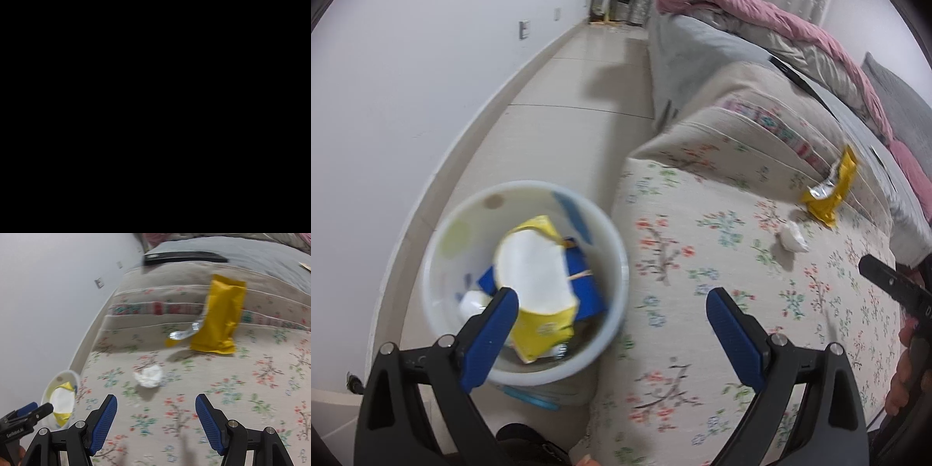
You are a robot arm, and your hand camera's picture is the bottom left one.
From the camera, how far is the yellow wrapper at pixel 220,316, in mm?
185 mm

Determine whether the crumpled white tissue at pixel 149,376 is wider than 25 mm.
Yes

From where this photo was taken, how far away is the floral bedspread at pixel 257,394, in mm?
152 mm

